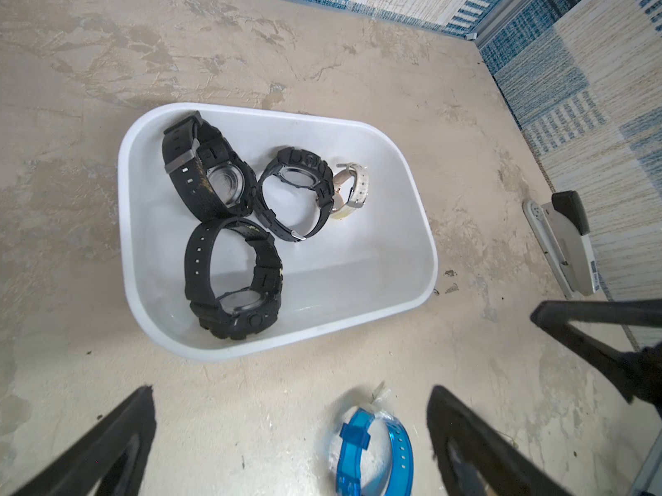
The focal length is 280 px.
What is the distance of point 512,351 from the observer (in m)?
0.378

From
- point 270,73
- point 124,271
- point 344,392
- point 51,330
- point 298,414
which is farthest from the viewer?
point 270,73

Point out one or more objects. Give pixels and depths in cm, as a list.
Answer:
- white-strapped watch (351, 185): 26.4 cm
- storage box (360, 257): 29.7 cm
- blue watch (355, 433): 22.2 cm

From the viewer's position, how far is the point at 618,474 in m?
0.407

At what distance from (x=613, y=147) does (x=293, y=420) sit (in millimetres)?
654

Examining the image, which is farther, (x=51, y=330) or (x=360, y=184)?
(x=360, y=184)

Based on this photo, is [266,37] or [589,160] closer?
[266,37]

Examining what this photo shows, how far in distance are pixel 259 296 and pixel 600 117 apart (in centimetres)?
65.1

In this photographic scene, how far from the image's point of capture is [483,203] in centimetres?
44.7

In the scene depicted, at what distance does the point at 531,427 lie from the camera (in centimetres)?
35.4

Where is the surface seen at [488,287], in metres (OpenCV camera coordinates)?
(0.198, 0.047, 0.392)

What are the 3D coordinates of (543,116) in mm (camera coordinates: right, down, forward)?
(401, -238, 590)

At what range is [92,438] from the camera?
0.199 ft

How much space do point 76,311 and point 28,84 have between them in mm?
177

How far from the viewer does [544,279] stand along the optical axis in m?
0.466

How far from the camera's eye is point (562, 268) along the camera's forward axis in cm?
47.6

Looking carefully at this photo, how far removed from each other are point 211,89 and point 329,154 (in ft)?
0.452

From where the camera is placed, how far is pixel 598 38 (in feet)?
1.692
